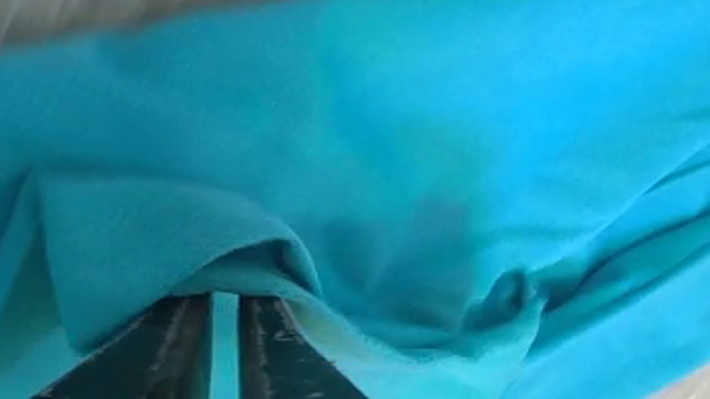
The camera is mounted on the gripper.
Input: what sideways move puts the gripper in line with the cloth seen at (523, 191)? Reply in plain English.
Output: Laterally, the cloth seen at (523, 191) lies away from the gripper tips by 80 millimetres right.
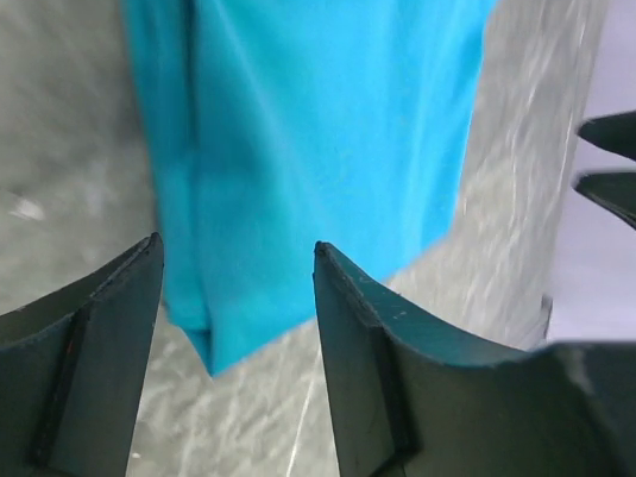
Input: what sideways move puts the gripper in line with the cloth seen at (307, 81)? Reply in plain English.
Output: Laterally, the cloth seen at (307, 81) lies away from the gripper tips by 28 millimetres right.
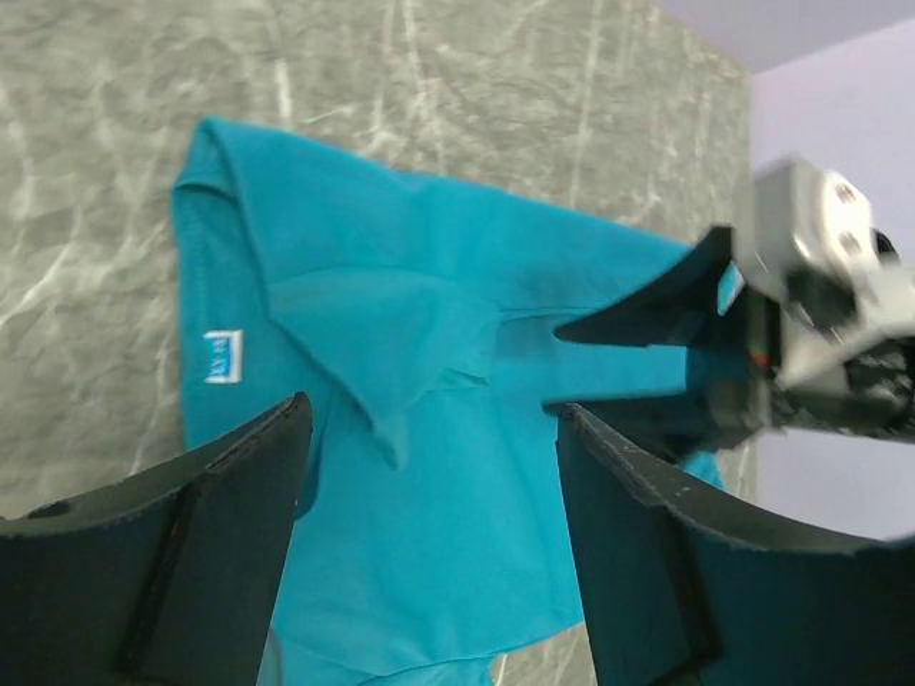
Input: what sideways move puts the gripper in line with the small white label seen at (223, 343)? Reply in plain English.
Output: Laterally, the small white label seen at (223, 343) lies away from the gripper tips by 112 millimetres left.
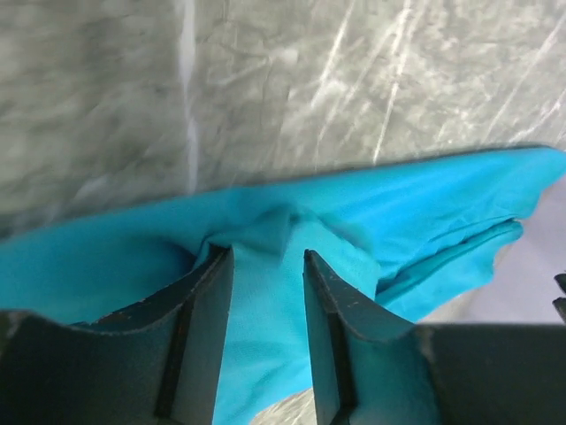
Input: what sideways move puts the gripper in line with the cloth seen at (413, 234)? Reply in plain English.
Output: Laterally, the cloth seen at (413, 234) lies away from the gripper tips by 108 millimetres right.
